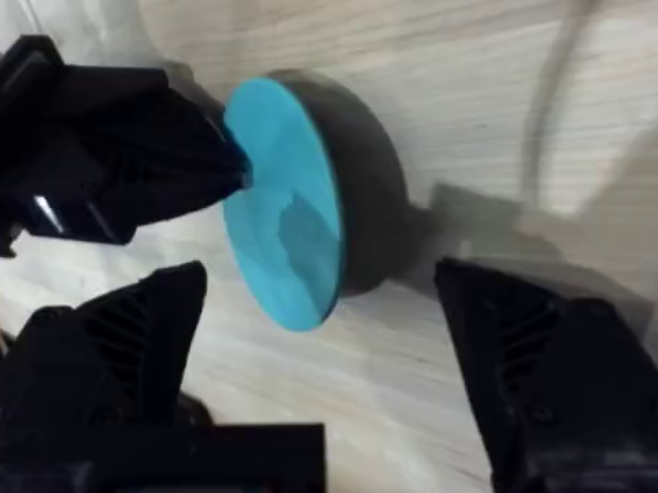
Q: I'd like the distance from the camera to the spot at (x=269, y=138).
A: Approx. 8.6 inches.
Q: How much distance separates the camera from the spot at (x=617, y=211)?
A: Approx. 6.2 inches.
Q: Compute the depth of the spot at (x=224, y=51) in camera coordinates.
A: Approx. 9.4 inches.
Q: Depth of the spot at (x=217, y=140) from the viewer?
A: Approx. 9.5 inches.
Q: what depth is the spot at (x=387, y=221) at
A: Approx. 8.6 inches.
